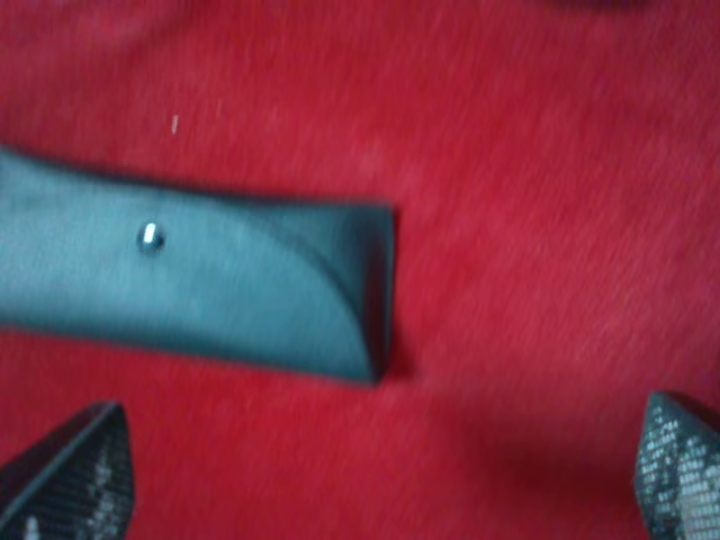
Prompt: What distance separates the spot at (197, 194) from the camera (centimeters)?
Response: 24.3 centimeters

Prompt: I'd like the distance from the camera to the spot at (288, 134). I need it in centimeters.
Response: 25.3 centimeters

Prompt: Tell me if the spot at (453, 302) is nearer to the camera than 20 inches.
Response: yes

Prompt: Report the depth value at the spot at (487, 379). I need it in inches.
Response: 10.9 inches

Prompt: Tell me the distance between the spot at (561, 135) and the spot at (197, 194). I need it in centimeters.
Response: 13.2 centimeters

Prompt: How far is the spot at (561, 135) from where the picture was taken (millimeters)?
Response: 245 millimeters

